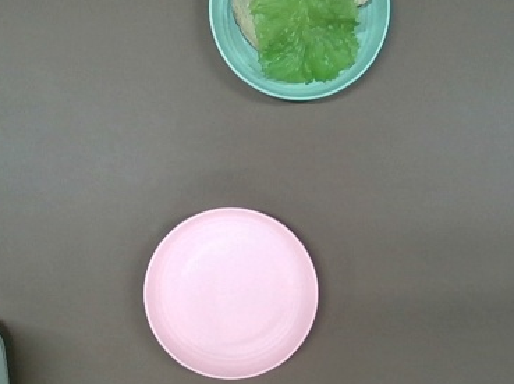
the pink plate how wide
Around 20.4 centimetres, I'd say.
